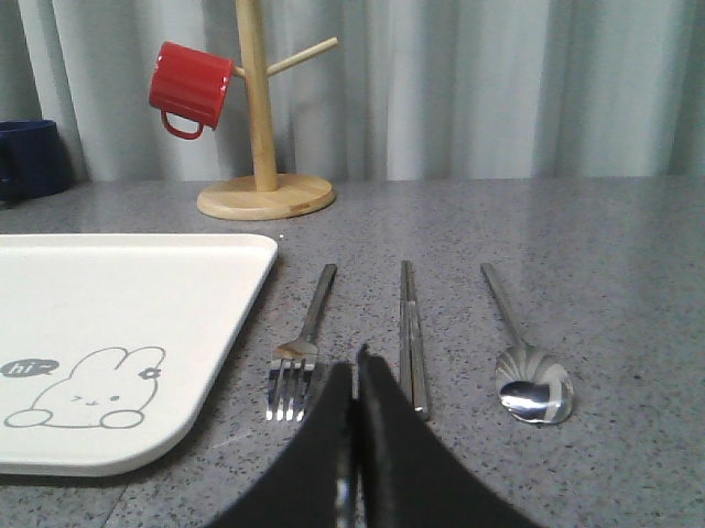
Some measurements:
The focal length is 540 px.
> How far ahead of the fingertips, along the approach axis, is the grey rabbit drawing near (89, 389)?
About 143 millimeters
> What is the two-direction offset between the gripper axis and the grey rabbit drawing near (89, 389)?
139 millimeters to the left; 97 millimeters down
